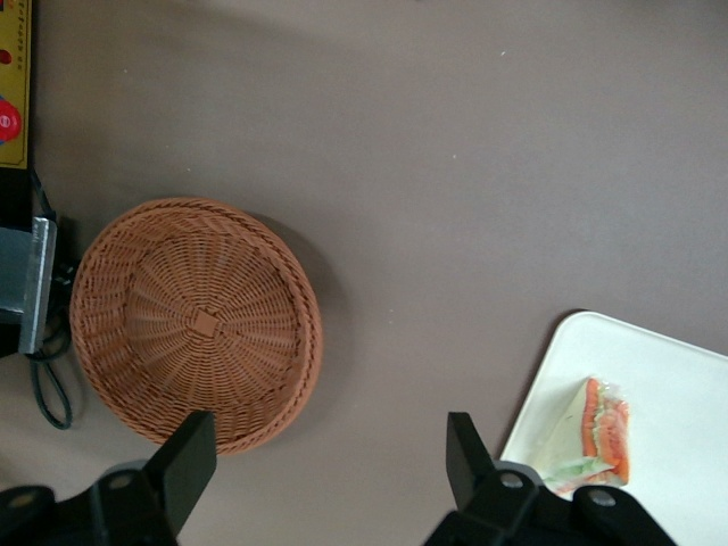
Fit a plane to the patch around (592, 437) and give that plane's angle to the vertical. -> 20°.
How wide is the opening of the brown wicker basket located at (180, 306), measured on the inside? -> 27 centimetres.
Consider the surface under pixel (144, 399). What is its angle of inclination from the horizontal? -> 59°.
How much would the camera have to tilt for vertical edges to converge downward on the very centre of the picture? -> 11°.
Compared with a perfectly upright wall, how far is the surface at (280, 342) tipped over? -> 85°.
